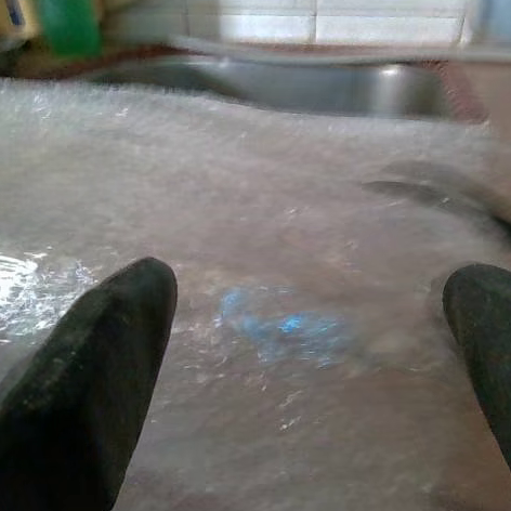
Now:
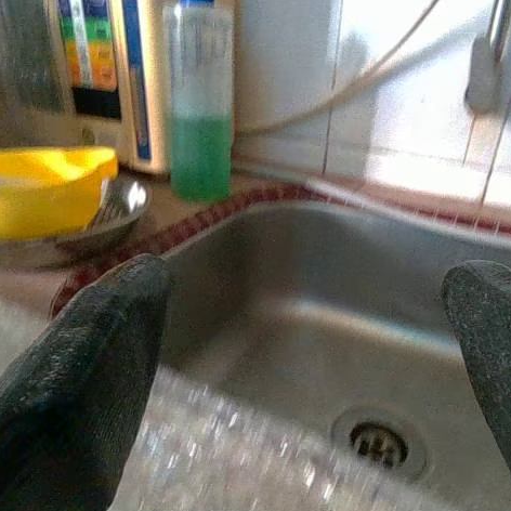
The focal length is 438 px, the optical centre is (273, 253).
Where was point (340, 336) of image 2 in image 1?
hidden
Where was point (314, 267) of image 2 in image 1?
hidden
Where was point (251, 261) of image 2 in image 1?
hidden
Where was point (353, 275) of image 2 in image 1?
hidden
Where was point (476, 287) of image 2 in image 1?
on the gripper
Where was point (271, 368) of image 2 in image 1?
hidden
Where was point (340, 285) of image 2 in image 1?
hidden
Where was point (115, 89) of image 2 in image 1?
out of view
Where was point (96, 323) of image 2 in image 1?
on the gripper
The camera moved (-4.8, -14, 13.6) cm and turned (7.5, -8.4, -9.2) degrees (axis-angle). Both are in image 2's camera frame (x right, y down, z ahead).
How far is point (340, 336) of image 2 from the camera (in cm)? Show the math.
Same point in image 1: hidden, so can't triangulate
Depth ≈ 50.6 cm
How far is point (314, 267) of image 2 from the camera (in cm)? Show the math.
Same point in image 1: hidden, so can't triangulate
Depth ≈ 51.1 cm
